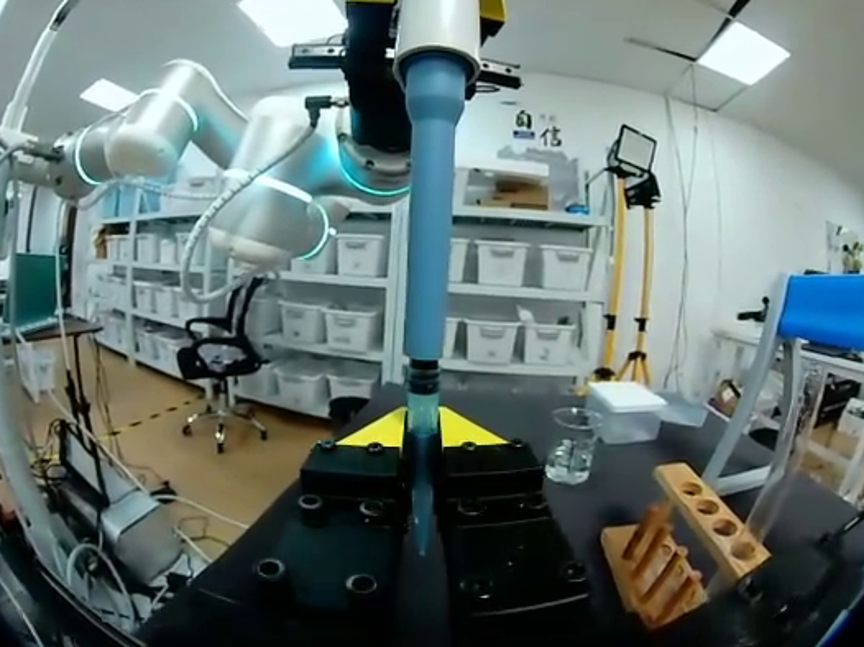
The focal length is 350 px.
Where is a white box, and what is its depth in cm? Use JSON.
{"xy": [503, 260], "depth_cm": 180.5}
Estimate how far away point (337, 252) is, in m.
1.962
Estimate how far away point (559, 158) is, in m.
2.235
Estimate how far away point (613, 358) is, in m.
2.113
